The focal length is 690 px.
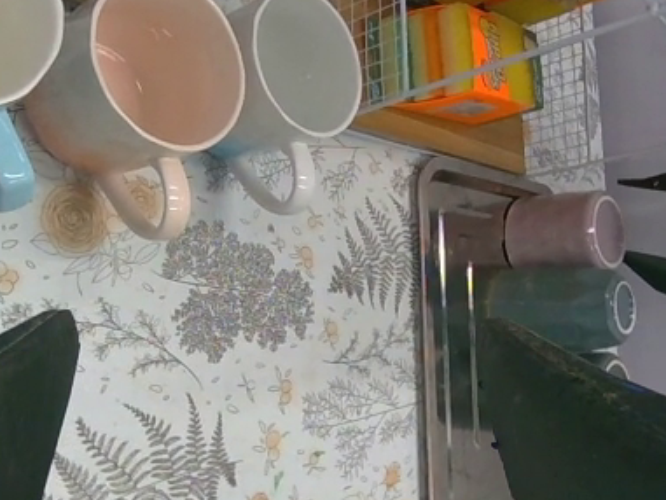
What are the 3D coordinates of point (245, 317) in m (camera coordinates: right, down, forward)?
(-0.058, 0.044, 0.451)

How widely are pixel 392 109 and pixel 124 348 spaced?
0.298m

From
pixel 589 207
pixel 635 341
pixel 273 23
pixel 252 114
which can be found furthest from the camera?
pixel 635 341

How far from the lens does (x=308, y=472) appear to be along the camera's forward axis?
18.86 inches

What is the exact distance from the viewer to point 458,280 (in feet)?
2.088

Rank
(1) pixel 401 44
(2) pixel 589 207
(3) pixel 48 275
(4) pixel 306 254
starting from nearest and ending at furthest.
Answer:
(3) pixel 48 275, (1) pixel 401 44, (4) pixel 306 254, (2) pixel 589 207

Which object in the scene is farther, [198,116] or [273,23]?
[273,23]

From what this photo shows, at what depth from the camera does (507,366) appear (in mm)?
133

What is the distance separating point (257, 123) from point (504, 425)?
0.909 ft

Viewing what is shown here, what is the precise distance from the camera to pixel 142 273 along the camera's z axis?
0.396m

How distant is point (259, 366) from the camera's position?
0.456 m

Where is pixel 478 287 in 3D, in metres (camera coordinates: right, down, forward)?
(0.135, 0.035, 0.658)

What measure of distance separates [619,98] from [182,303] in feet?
2.401

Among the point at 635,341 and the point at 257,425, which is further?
the point at 635,341

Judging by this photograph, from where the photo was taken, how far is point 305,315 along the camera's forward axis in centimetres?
49.1

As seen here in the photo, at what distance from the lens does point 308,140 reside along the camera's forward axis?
1.287ft

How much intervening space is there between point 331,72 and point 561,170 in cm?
43.9

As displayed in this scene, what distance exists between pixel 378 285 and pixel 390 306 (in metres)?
0.022

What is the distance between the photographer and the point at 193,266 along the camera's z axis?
1.391 ft

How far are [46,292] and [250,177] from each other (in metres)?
0.141

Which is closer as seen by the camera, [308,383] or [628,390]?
[628,390]

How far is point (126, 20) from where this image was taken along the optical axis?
0.348 m

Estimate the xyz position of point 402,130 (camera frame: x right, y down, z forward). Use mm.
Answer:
(57, -99, 574)
